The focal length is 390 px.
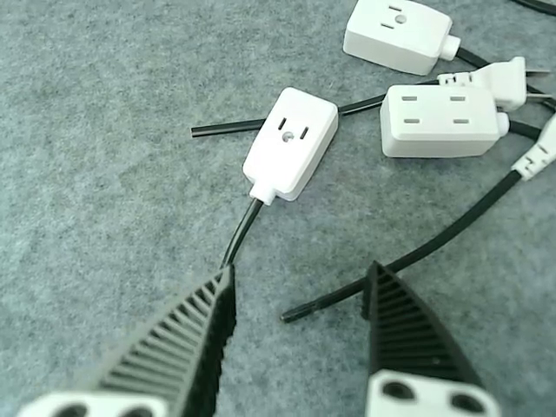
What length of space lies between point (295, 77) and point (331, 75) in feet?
0.064

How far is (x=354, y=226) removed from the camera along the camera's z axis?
0.620ft

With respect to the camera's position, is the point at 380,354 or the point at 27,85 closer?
the point at 380,354

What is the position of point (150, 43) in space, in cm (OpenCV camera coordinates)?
(-6.9, -9.3, 22.8)

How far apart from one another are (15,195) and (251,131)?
131 millimetres

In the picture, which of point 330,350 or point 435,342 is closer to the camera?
point 435,342

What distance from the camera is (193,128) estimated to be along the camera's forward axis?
0.211 meters

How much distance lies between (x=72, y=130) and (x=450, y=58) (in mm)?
205

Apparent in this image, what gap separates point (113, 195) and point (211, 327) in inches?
5.18

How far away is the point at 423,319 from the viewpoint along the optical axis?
10.6 centimetres

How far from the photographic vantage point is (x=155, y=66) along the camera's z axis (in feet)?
0.735

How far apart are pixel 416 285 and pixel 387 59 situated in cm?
11.7

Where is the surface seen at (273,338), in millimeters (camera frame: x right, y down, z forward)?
(1, 61, 180)

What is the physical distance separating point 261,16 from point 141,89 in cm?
8.0

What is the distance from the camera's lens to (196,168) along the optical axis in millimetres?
207

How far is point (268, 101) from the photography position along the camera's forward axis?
0.214 m

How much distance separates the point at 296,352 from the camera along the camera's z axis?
0.179 metres

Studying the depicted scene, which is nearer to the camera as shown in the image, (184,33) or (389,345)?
(389,345)

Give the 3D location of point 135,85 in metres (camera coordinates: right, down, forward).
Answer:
(-0.076, -0.068, 0.222)

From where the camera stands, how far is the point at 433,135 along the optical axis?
178 millimetres

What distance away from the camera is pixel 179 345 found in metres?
0.095
